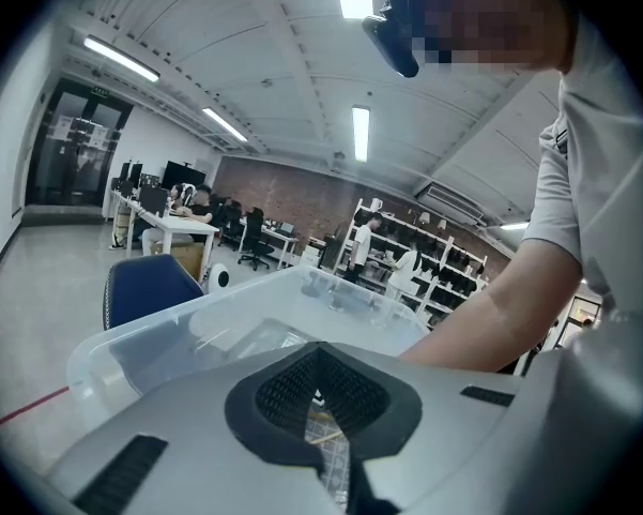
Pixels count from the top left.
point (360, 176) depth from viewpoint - 348.8 centimetres
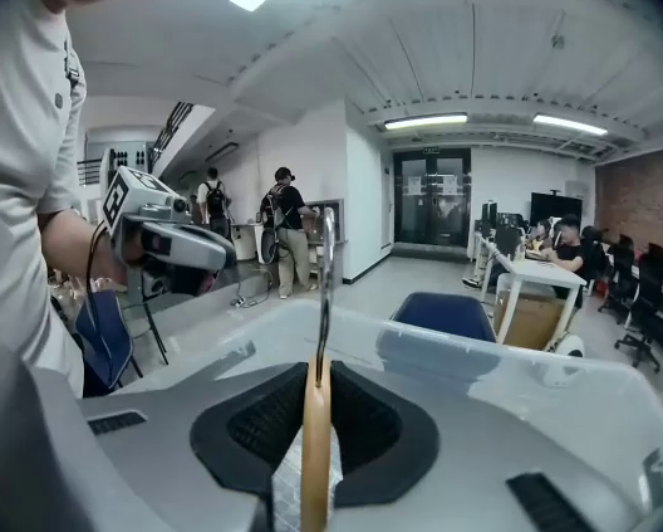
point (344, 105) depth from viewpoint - 226.0 centimetres
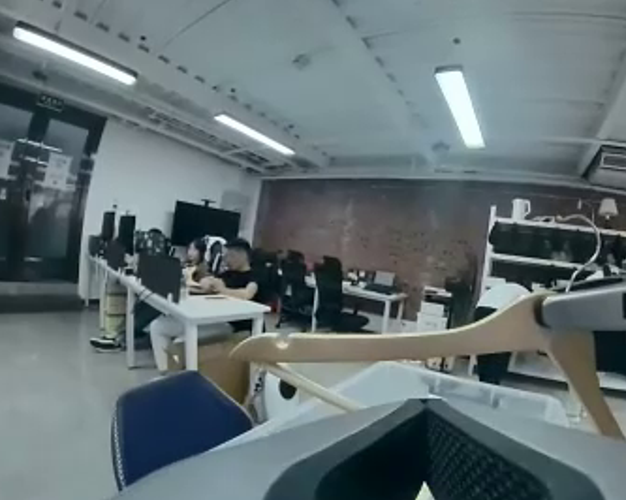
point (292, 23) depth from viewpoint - 195.5 centimetres
